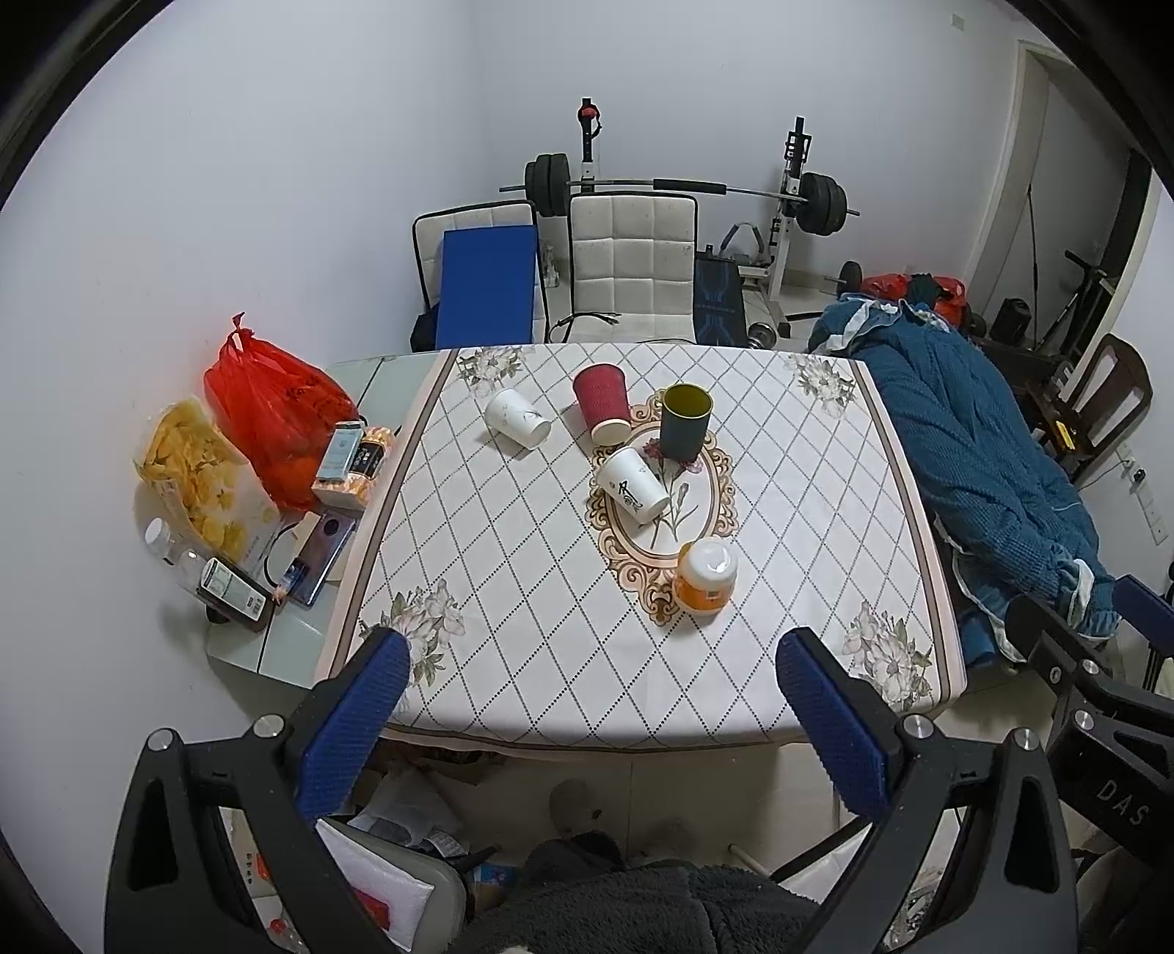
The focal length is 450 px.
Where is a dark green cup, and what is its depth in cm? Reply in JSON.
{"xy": [686, 422], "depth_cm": 60.6}
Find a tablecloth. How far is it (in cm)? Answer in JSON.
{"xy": [771, 514], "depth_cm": 62.7}
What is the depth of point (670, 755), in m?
0.505
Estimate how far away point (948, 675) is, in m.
0.453
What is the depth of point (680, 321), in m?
1.414
